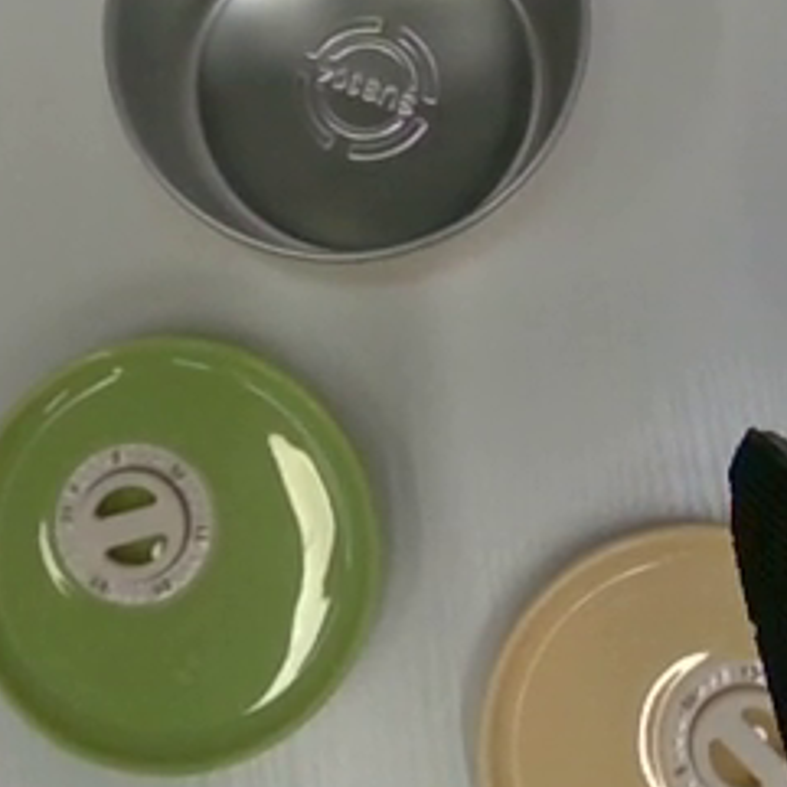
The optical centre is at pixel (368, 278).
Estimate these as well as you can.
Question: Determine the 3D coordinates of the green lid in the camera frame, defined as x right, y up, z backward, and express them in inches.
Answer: (-2.1, -2.9, -13.4)

